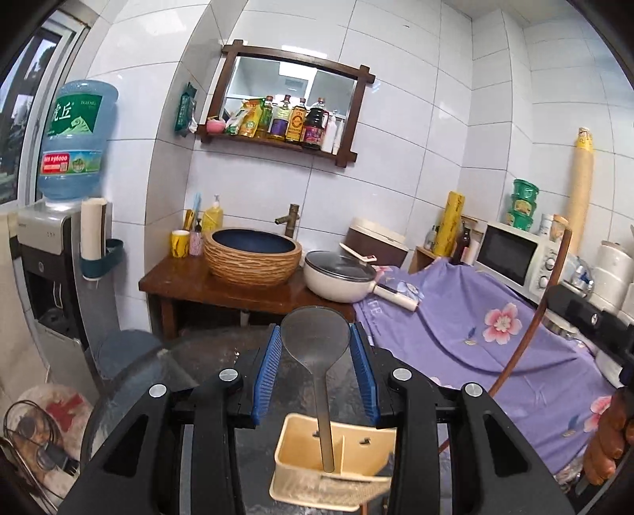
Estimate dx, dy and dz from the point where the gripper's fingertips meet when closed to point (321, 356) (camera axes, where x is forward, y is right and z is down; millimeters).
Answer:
(-20, 3, 8)

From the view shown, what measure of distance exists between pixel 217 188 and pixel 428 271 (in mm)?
1112

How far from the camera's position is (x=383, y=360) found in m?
0.089

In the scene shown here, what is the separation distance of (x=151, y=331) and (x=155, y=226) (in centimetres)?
43.3

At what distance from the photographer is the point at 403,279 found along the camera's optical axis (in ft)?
3.118

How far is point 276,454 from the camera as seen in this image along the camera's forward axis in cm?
18.0

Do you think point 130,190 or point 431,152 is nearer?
point 130,190

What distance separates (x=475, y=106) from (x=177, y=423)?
5.889 ft

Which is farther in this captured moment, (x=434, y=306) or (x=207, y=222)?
(x=207, y=222)

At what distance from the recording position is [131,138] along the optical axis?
567mm

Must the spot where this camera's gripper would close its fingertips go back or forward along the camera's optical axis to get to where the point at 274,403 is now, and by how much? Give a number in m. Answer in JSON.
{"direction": "forward", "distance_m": 0.286}

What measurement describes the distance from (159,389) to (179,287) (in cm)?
79.0

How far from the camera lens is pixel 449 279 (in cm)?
101.0

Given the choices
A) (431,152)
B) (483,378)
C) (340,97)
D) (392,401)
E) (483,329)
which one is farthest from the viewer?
(431,152)

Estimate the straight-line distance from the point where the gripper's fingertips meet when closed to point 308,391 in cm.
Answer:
41.0

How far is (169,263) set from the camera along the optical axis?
2.887 ft

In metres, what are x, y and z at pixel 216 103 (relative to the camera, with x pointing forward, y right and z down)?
(0.895, -0.478, -0.773)

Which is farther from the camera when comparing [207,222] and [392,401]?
[207,222]

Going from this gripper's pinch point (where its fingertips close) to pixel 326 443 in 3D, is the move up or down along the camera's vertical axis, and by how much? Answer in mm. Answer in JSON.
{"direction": "down", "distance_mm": 66}

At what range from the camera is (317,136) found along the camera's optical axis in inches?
37.49

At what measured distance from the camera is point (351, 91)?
3.288 ft

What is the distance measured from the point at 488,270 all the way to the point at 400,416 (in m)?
1.135

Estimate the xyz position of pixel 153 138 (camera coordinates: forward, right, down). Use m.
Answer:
(0.590, -0.545, -0.428)

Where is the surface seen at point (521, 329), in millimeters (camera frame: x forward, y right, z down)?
(603, 718, 221)

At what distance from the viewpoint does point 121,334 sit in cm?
71.8

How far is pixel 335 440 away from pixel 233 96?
1316 millimetres

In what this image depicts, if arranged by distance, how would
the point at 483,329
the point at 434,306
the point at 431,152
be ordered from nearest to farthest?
the point at 483,329
the point at 434,306
the point at 431,152
